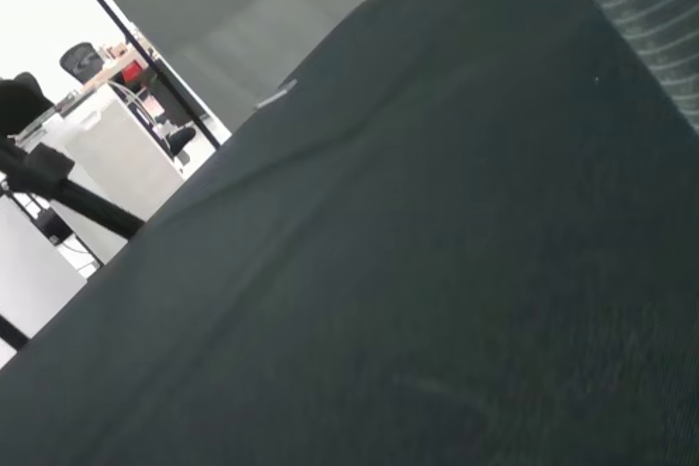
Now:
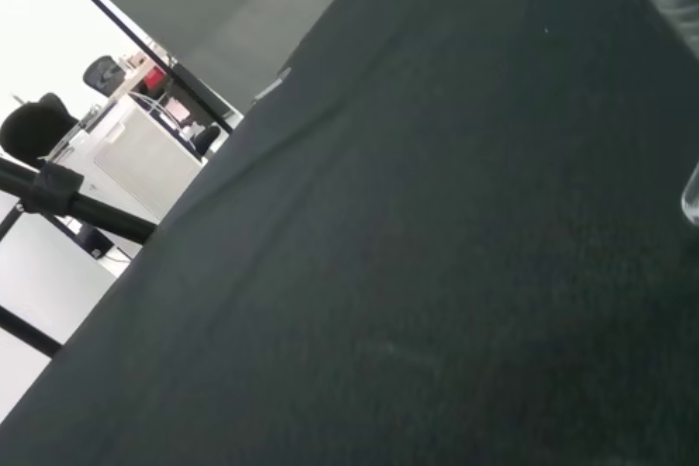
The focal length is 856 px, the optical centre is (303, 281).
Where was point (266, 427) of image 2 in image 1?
[285, 451]
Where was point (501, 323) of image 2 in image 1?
[566, 375]
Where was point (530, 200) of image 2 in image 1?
[592, 250]
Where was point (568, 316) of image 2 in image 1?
[648, 377]
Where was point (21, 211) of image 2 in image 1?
[5, 190]
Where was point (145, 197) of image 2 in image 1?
[114, 189]
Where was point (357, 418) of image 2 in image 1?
[396, 456]
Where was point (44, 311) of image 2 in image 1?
out of view
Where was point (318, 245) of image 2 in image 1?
[339, 266]
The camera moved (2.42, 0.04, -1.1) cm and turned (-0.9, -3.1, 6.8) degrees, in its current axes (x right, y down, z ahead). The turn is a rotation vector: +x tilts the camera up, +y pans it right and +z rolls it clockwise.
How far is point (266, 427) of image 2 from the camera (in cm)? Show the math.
Match in image 1: (285, 451)
Lens distortion: small
Corrected for the turn = (285, 451) rotated by (0.9, 3.1, -6.8) degrees = (351, 435)
Shift in x = 351 − 266 = 85 px
Pixels from centre = 351 − 303 = 48 px
Depth = (focal length × move right − pixels from centre × move ahead) / shift = (856 × 2.42 − 48 × (-1.1)) / 85 = (2071.52 − (-52.8)) / 85 = 2124.32 / 85 = 25.0 cm
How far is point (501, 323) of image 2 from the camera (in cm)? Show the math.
Match in image 1: (566, 375)
Lens distortion: small
Corrected for the turn = (566, 375) rotated by (0.9, 3.1, -6.8) degrees = (626, 328)
Shift in x = 626 − 501 = 125 px
Pixels from centre = 626 − 303 = 323 px
Depth = (focal length × move right − pixels from centre × move ahead) / shift = (856 × 2.42 − 323 × (-1.1)) / 125 = (2071.52 − (-355.3)) / 125 = 2426.82 / 125 = 19.4 cm
